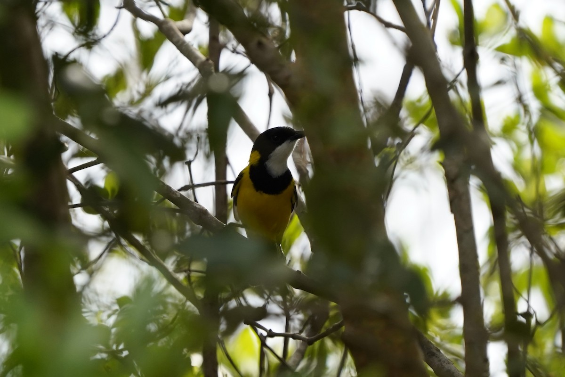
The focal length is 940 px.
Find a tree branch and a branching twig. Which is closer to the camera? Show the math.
Tree branch: pixel (136, 244), depth ≈ 67.8 cm
Branching twig: pixel (297, 335), depth ≈ 91.5 cm
Compare the depths: 67.8 < 91.5
Closer to the camera: tree branch
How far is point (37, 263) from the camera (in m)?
0.598
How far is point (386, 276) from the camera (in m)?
0.669
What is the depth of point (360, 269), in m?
0.677
